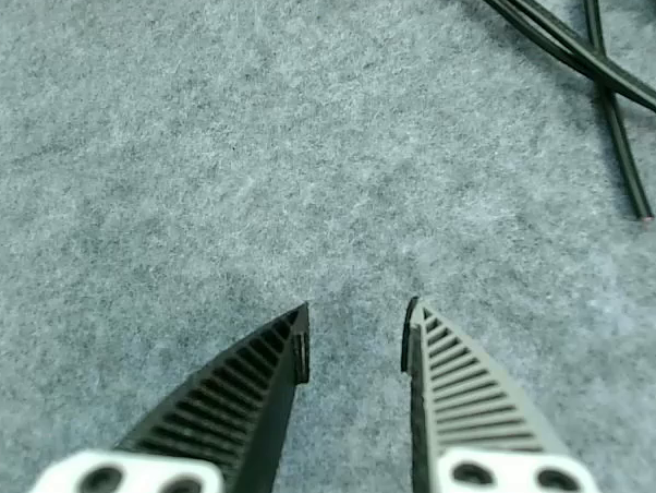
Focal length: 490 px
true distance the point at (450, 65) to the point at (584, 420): 5 in.
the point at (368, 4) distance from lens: 7 in.
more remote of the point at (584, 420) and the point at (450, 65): The point at (450, 65).
